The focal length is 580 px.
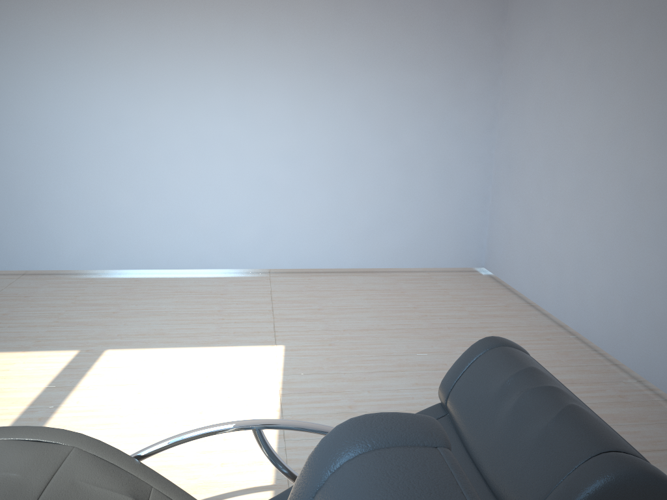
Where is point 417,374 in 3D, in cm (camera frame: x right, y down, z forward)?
(54, 80, 373)

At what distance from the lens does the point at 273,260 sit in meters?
5.93

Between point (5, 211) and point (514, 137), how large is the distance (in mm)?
4884

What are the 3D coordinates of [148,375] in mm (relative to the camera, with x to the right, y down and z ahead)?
(-1149, 784, 3594)

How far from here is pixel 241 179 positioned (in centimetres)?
569

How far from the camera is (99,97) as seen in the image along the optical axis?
17.5 ft

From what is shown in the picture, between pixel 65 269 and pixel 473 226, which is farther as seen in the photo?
pixel 473 226

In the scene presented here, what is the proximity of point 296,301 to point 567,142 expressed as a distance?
2.59 metres

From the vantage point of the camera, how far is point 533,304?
16.9 ft

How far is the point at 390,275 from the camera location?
6.00 metres

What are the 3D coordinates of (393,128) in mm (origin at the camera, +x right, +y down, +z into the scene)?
(602, -1213, 5769)

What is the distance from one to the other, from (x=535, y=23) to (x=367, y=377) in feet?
11.6

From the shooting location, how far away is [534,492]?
1286 millimetres

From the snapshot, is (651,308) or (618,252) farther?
(618,252)

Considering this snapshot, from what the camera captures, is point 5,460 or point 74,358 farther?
point 74,358

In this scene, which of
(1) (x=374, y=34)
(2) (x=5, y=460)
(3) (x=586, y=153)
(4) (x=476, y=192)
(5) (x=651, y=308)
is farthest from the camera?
(4) (x=476, y=192)

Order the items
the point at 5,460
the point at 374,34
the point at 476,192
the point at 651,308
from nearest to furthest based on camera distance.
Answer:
the point at 5,460 → the point at 651,308 → the point at 374,34 → the point at 476,192

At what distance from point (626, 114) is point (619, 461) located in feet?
10.7

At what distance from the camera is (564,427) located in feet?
4.40

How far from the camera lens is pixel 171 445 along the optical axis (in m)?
1.81

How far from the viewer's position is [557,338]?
174 inches

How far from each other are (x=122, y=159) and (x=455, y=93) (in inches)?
130

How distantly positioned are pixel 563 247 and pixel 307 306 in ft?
7.05
